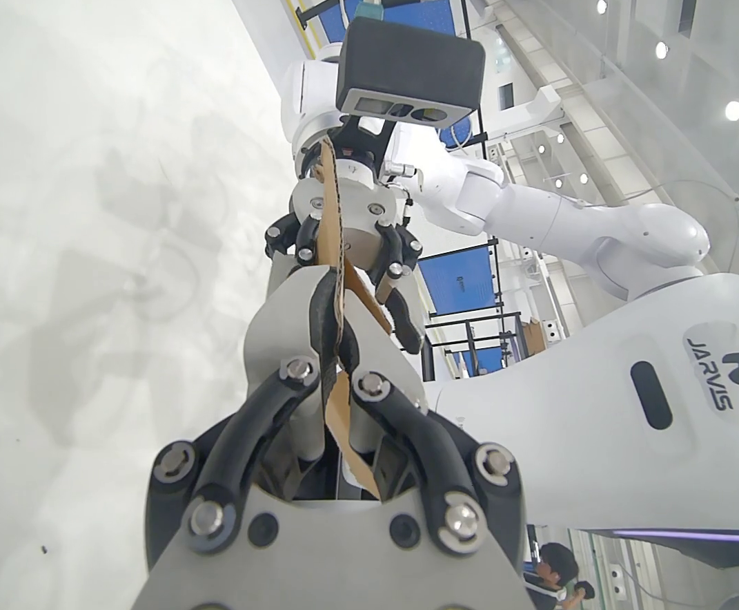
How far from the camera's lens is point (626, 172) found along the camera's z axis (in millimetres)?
4550

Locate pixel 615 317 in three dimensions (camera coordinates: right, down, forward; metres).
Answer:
(0.301, 0.015, 0.422)

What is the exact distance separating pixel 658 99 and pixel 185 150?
575.2 centimetres

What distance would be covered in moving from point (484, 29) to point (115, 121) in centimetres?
746.9

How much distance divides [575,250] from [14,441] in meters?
0.655

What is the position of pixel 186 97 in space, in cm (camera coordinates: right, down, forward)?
(-19.5, -22.3, 32.5)

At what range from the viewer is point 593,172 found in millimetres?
5033

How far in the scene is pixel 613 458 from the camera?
1.173 ft

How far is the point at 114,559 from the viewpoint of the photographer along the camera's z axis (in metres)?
0.193

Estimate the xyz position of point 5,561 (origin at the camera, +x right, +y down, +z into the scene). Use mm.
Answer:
(-188, 135, 137)

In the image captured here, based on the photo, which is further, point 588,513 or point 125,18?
point 588,513

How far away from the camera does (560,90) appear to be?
203.06 inches

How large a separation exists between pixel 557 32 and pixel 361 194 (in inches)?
277.70

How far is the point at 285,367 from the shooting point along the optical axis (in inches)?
3.39

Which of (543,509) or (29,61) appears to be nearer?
(29,61)

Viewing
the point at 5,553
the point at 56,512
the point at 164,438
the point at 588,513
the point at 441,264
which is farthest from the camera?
the point at 441,264

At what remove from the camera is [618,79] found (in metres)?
4.438

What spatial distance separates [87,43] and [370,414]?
0.353 meters

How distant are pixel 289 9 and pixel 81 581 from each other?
312.4 centimetres

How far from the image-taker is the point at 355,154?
0.247 metres

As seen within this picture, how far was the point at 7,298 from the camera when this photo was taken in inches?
6.31

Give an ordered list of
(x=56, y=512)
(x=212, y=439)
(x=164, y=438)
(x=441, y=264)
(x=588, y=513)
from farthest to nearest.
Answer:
1. (x=441, y=264)
2. (x=588, y=513)
3. (x=164, y=438)
4. (x=56, y=512)
5. (x=212, y=439)

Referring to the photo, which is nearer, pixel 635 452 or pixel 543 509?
pixel 635 452
